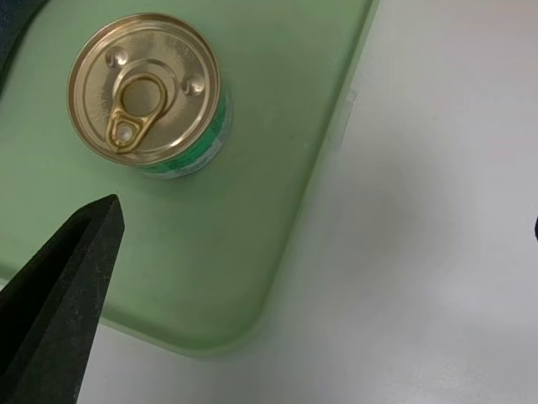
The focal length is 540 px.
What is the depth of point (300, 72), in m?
0.255
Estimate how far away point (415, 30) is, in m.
0.254
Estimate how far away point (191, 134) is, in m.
0.220
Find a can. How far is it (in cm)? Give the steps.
Location: (148, 101)
Endpoints: (74, 64), (230, 120)
Apparent size = √((230 − 74)² + (120 − 64)²) = 166 px
Real size ≈ 6.9 cm
Depth = focal length × real size ÷ apparent size = 540 × 6.9 ÷ 166 = 22.4 cm
